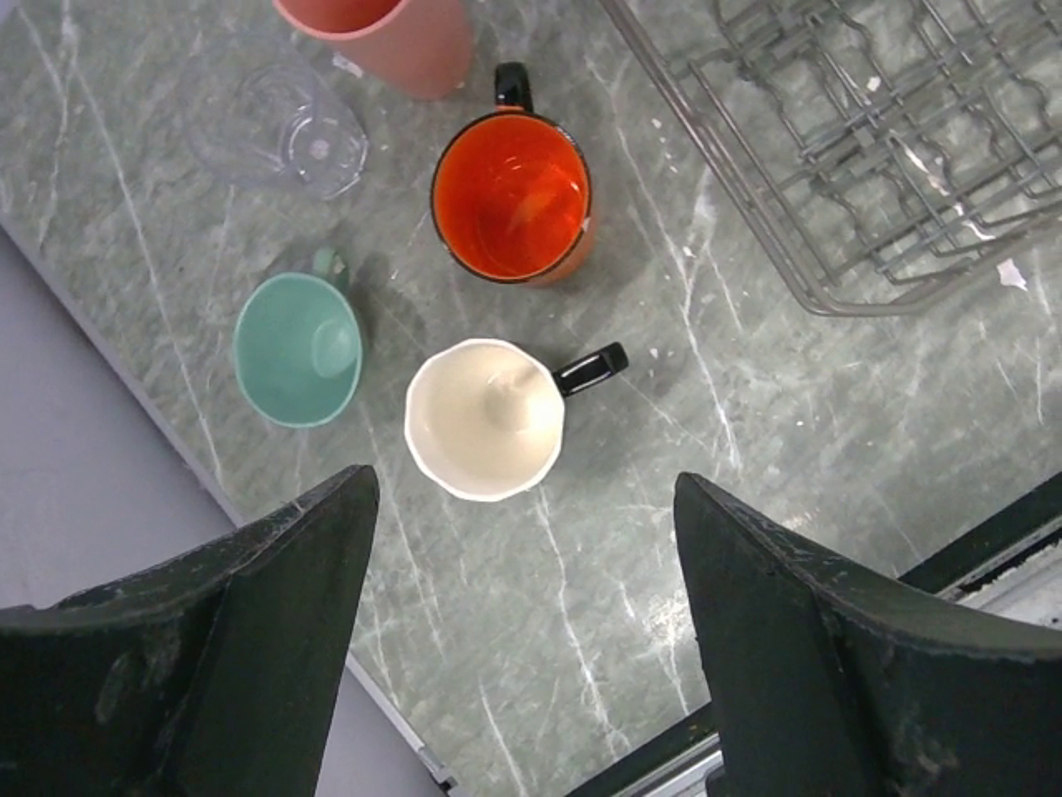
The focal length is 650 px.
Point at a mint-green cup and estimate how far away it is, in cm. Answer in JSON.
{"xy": [296, 339], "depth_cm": 44.6}
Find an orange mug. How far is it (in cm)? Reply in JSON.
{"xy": [510, 186], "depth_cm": 41.4}
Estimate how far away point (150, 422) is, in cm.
52.3
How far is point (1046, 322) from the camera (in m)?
0.383
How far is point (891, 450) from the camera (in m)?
0.406
